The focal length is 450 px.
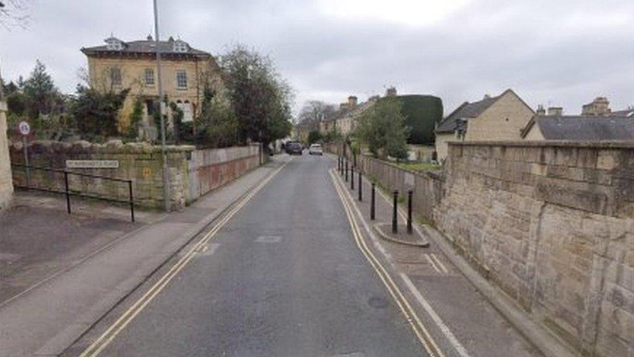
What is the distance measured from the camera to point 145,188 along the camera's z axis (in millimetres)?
15297

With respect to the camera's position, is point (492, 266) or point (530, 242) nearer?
point (530, 242)

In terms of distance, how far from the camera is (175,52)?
4878cm

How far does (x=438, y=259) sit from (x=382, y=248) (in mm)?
1392

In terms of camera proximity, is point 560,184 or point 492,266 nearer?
point 560,184

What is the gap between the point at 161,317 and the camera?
650cm

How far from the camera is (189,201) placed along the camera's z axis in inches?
666

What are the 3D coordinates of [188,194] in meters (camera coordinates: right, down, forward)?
(-4.86, 0.59, 16.84)

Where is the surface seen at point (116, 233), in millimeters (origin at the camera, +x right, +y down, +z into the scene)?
(-5208, 1418, 11625)

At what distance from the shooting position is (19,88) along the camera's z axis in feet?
205

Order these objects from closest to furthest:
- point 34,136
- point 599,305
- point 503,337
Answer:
point 599,305
point 503,337
point 34,136

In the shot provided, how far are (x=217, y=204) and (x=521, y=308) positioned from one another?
1270cm

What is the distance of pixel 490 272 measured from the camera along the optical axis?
26.8 ft

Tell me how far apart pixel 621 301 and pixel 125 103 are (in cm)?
3998

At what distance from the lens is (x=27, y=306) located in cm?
667

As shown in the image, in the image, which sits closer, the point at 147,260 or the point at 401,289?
the point at 401,289

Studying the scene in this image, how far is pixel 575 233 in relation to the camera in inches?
220

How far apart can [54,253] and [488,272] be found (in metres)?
8.89

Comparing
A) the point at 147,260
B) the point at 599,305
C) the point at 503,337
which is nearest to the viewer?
the point at 599,305

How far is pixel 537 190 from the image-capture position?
6.62 m

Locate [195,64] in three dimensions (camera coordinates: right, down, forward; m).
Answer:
(-13.47, -12.57, 49.47)

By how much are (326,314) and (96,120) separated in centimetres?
3007

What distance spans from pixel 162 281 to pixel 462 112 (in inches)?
2012
